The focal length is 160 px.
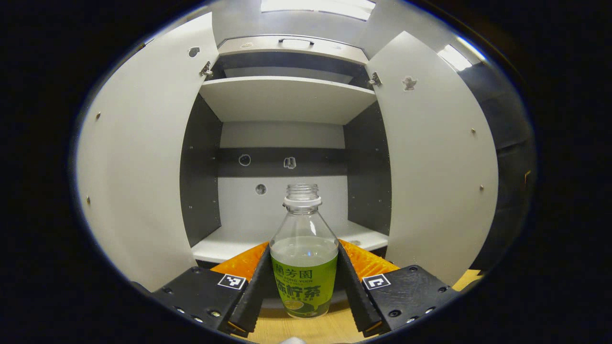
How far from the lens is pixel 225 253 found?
0.263 meters

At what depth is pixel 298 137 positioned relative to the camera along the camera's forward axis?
53.2cm

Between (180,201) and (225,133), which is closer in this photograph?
(180,201)

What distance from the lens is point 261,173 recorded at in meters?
0.493

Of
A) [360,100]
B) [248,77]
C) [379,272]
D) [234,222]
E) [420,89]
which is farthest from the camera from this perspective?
[234,222]

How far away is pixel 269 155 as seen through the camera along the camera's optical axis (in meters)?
0.502

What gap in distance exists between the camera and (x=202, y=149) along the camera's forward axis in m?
0.324

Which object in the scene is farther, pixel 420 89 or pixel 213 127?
pixel 213 127

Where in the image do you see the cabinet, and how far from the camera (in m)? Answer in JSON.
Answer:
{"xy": [287, 98], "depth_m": 0.367}

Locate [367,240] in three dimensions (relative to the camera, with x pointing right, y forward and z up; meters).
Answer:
(0.148, 0.337, -0.188)

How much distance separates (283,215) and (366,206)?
0.272m

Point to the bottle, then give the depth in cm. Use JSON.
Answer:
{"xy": [304, 258], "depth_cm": 9.8}

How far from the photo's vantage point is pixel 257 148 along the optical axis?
0.493 metres

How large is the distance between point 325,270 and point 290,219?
0.056 meters

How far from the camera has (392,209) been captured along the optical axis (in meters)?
0.318

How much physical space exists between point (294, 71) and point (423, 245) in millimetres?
635

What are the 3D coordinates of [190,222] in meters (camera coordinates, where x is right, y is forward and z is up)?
(-0.252, 0.241, -0.116)

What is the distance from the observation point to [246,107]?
1.262ft

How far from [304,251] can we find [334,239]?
0.101 feet
